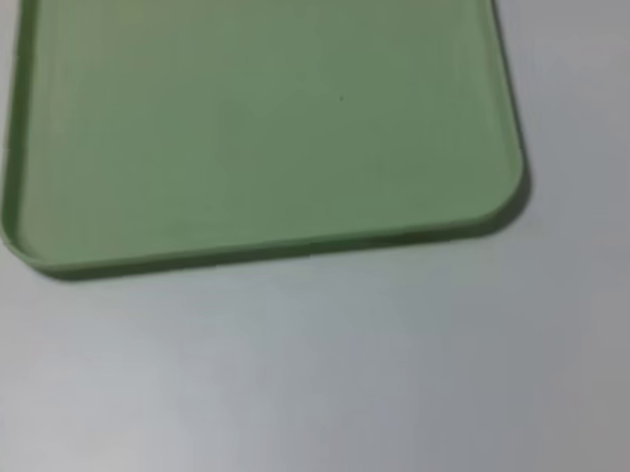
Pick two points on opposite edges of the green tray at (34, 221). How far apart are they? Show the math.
True span ≈ 27.2 cm
Edges: (15, 73), (506, 73)
Span in pixels = 506 − 15 = 491 px
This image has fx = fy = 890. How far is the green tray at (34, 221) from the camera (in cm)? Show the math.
Distance from the camera = focal length × true span ÷ span in pixels = 890 × 27.2 ÷ 491 = 49.3 cm
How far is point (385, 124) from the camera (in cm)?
47.1
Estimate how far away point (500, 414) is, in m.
0.396
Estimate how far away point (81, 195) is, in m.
0.468
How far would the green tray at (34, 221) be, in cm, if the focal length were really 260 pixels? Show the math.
Distance from the camera = focal length × true span ÷ span in pixels = 260 × 27.2 ÷ 491 = 14.4 cm
